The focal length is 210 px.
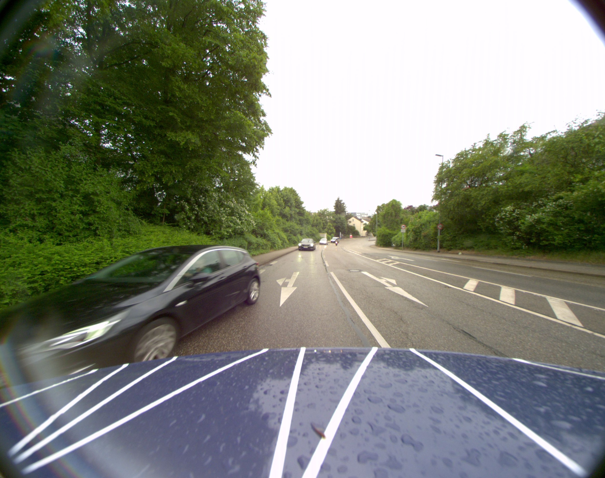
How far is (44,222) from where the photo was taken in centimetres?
521

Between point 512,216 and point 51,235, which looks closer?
point 51,235

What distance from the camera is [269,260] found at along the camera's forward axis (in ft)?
47.7

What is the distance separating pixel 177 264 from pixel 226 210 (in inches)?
443

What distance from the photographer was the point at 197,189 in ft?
39.0

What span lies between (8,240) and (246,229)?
1006 centimetres

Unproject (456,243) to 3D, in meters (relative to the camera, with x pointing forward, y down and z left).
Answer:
(20.80, 0.22, -15.00)

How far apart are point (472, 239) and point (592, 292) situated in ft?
46.2

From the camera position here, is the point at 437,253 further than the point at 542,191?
Yes

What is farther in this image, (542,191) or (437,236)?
(437,236)

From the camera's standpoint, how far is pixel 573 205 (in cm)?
1163

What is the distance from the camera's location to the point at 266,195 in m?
38.1

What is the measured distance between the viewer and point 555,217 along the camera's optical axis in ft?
38.8

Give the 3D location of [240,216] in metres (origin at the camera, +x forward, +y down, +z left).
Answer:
(14.17, -1.65, 4.19)

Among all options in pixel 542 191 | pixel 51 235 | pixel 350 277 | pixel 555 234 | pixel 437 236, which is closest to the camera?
pixel 51 235

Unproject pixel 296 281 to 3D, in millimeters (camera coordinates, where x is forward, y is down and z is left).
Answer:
(8370, 1584, 300)

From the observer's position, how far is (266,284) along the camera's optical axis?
788cm

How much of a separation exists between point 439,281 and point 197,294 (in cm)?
833

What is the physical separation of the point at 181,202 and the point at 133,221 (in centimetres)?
435

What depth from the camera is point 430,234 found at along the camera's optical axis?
2405cm

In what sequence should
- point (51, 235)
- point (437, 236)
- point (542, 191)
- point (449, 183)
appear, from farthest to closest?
point (437, 236)
point (449, 183)
point (542, 191)
point (51, 235)

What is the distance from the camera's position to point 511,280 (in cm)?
857

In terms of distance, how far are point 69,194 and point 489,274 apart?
15583 millimetres
